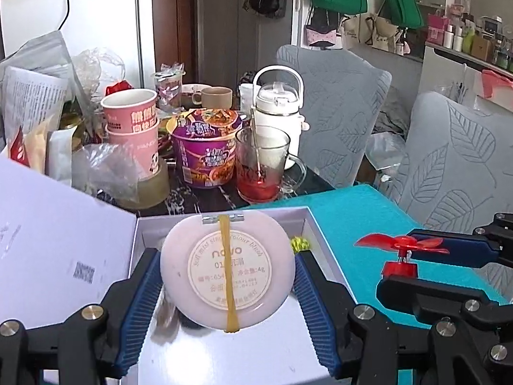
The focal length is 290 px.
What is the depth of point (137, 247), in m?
0.33
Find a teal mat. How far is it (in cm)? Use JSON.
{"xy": [369, 208], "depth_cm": 44.2}
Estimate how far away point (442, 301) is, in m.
0.09
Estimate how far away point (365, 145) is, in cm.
69.5
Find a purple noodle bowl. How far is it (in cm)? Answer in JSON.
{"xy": [207, 146], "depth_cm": 47.2}
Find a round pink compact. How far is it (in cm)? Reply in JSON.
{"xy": [188, 277], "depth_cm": 10.7}
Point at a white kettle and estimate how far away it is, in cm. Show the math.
Position in the image: (277, 112)
Edges: (253, 109), (299, 111)
Apparent size = sqrt((299 - 253)^2 + (111 - 109)^2) = 46 px
True size: about 8.5 cm
Distance from the camera = focal length * true size / apparent size = 290 * 8.5 / 46 = 53.6 cm
